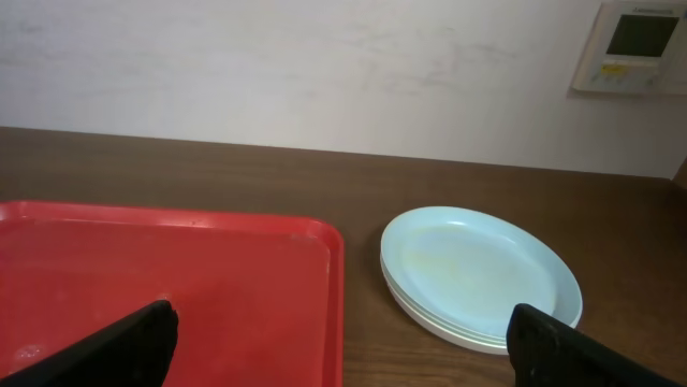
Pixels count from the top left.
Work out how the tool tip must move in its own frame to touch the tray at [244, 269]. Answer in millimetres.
left: 97 millimeters / down: 143 millimeters / forward: 211 millimeters
